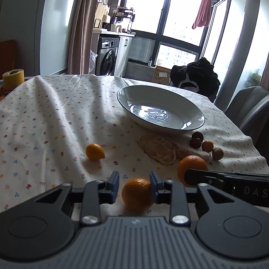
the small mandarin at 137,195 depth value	136 mm.
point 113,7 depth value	2066 mm.
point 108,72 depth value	1924 mm.
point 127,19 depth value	2197 mm.
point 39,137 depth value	228 mm.
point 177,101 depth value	404 mm.
